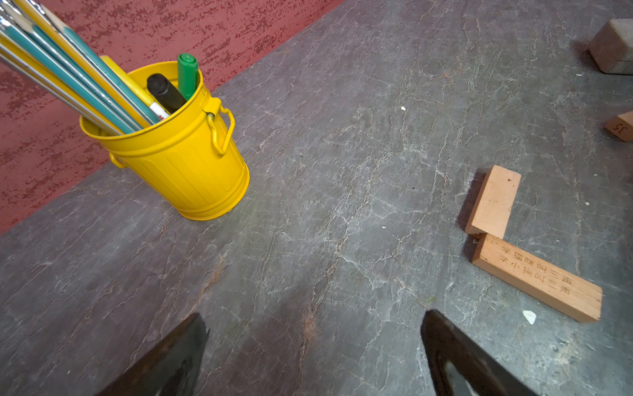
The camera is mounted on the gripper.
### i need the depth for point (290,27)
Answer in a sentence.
As far as I can tell, point (290,27) is 18 inches from the camera.

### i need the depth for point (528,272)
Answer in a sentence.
As far as I can tell, point (528,272) is 7 inches from the camera.

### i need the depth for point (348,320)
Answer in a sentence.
As far as I can tell, point (348,320) is 7 inches from the camera.

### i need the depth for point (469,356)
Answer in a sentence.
As far as I can tell, point (469,356) is 3 inches from the camera.

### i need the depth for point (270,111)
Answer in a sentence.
As far as I can tell, point (270,111) is 13 inches from the camera.

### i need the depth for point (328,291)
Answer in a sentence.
As far as I can tell, point (328,291) is 8 inches from the camera.

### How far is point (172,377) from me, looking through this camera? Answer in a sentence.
Seen from the camera, point (172,377) lies at a depth of 3 inches.

